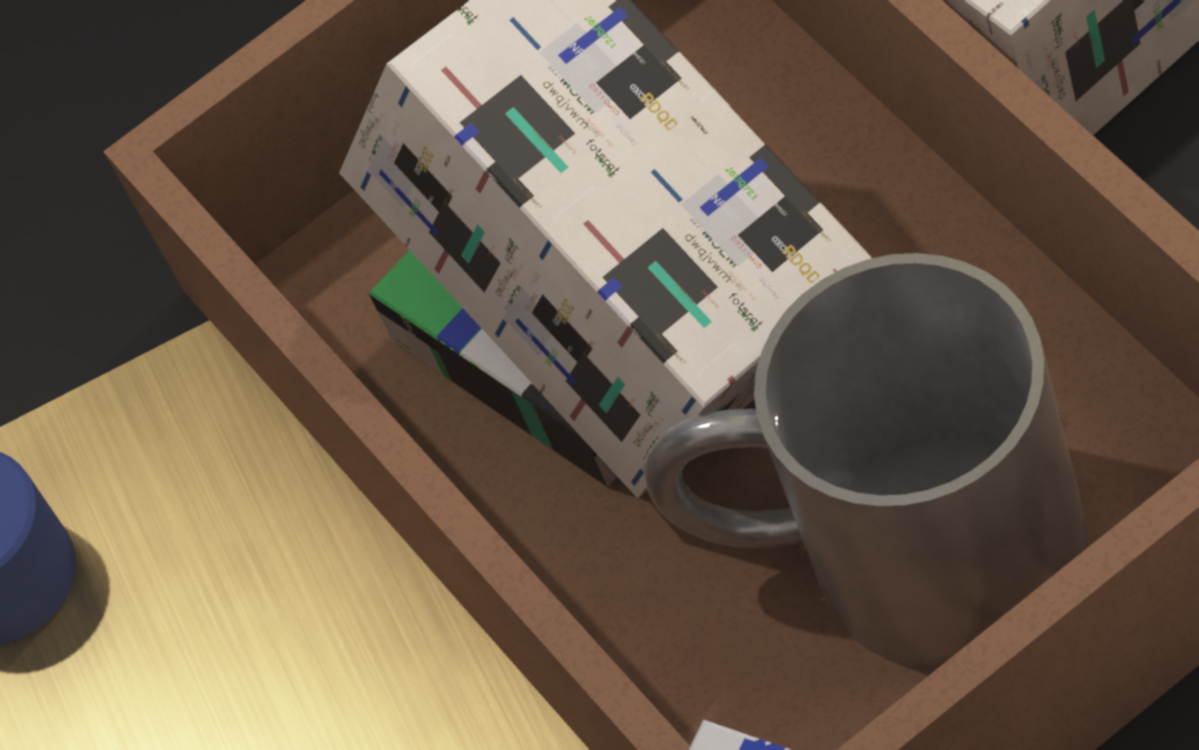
In this image, the depth of the mug at (899,422) is roughly 112.5 cm.
The depth of the box at (593,212) is 107.3 cm.
The z-distance from the camera to the spot at pixel (1130,427) is 112.6 cm.
From the lens, the spot at pixel (758,394) is about 104.9 cm away.
The real-world distance between the mug at (899,422) and the box at (593,212) is approximately 11.3 cm.
The depth at the spot at pixel (301,54) is 117.0 cm.
The segment joining the spot at pixel (758,394) and the spot at pixel (756,428) has a length of 1.3 cm.
The range from the camera to the spot at pixel (862,126) is 119.7 cm.
